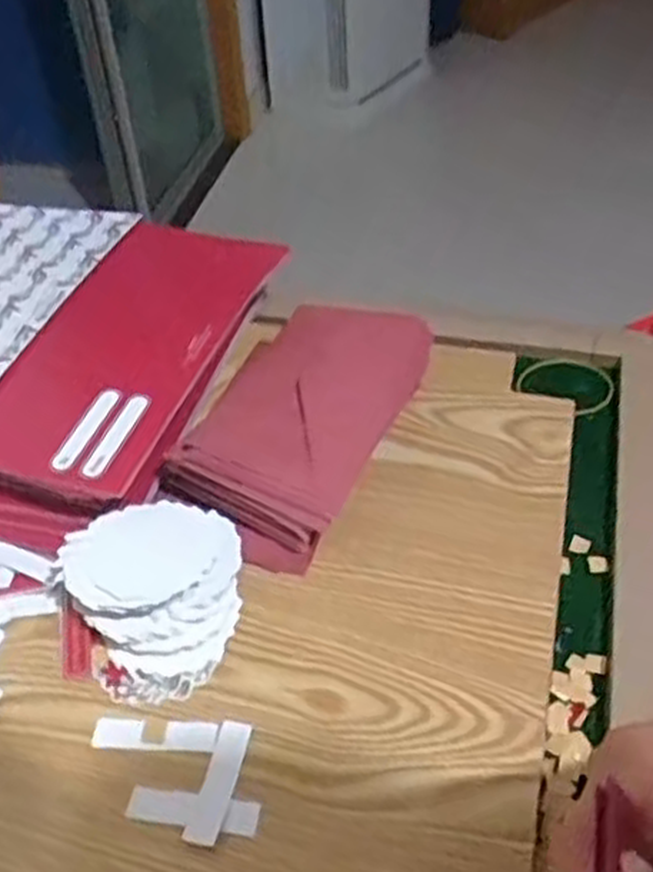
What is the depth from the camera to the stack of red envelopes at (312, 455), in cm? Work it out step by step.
Edges: (401, 313), (247, 562)
True span parallel to the image plane: about 18.0 cm
Span in pixels = sqrt((401 - 247)^2 + (562 - 313)^2) = 293 px
Focal length: about 890 px
Distance = focal length * true span / span in pixels = 890 * 18.0 / 293 = 54.7 cm
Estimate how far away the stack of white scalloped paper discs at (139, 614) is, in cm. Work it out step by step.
Edges: (148, 502), (148, 704)
True span parallel to the image plane: about 10.4 cm
Span in pixels = 704 - 502 = 202 px
Distance = focal length * true span / span in pixels = 890 * 10.4 / 202 = 45.8 cm
